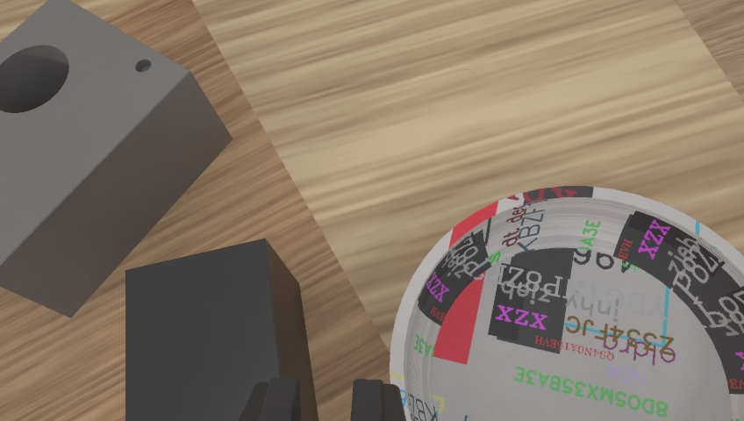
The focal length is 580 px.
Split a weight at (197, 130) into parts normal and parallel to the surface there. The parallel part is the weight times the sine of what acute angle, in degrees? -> Roughly 90 degrees
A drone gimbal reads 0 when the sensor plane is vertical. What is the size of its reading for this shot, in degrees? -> Roughly 63 degrees
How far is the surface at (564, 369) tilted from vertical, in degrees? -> Roughly 90 degrees
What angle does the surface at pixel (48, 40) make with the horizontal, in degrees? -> Roughly 2 degrees
